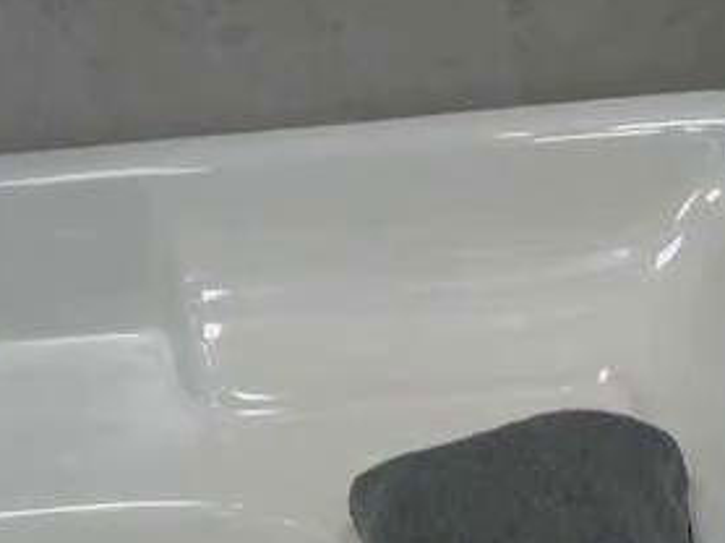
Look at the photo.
the spot at (40,398) depth (mm): 398
depth at the spot at (32,77) (mm): 399
deeper of the spot at (548,437) and the spot at (525,61): spot at (525,61)
distance between the spot at (32,77) and the spot at (262,358) (mm): 133
the spot at (241,150) depth (mm): 395
estimated depth of the spot at (429,142) (mm): 388
line length the spot at (241,150) to the spot at (429,142) (mm): 70
measured depth of the spot at (262,358) (mm): 387
